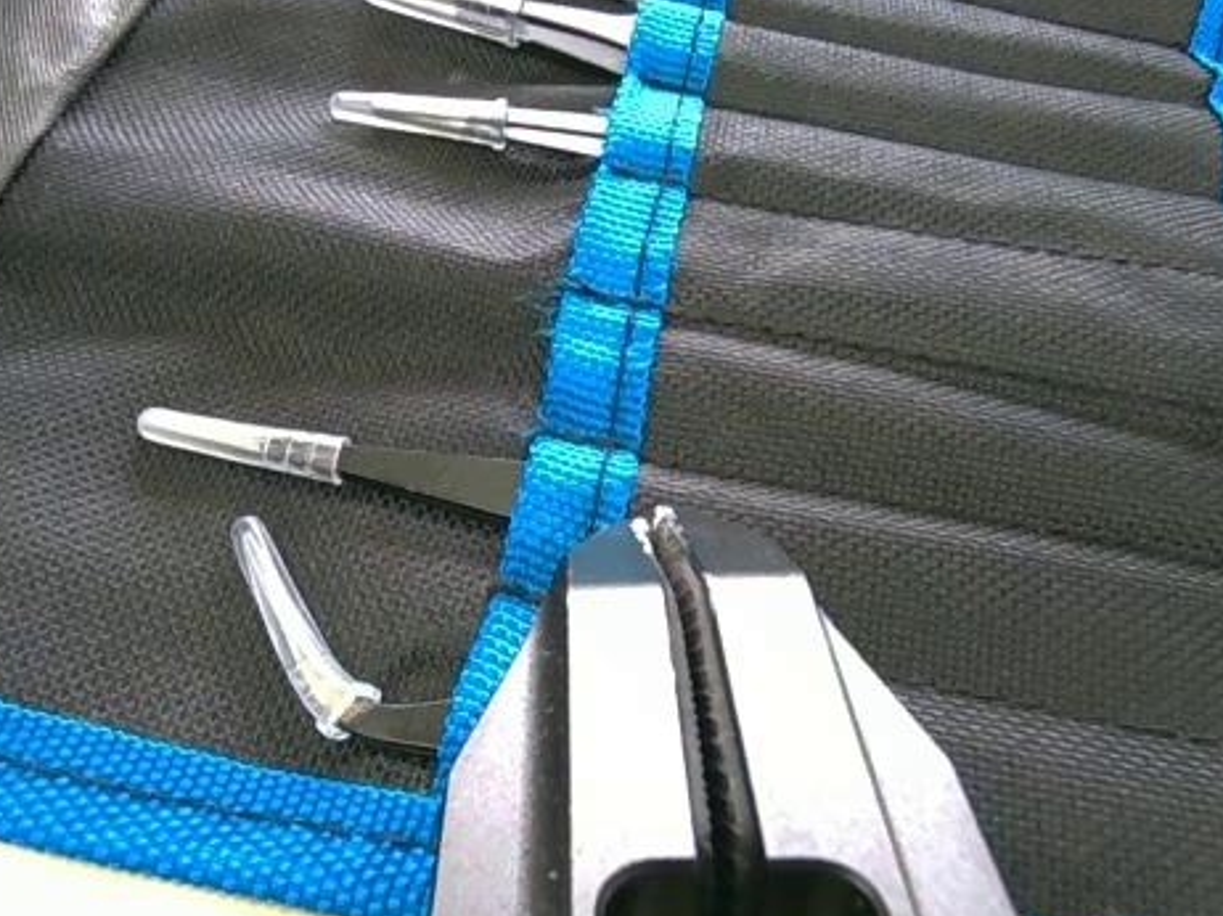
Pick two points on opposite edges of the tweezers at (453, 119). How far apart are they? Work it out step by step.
Actual size ~ 4.0 cm
Endpoints: (328, 109), (605, 133)
Size in pixels = sqrt((605 - 328)**2 + (133 - 109)**2) = 278 px
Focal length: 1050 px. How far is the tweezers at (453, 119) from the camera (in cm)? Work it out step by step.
Depth = focal length * actual size / size in pixels = 1050 * 4.0 / 278 = 15.1 cm
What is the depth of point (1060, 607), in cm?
11.3
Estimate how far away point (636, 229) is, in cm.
13.2
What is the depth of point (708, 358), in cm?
12.3
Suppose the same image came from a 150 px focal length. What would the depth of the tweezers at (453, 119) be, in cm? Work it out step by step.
Depth = focal length * actual size / size in pixels = 150 * 4.0 / 278 = 2.2 cm
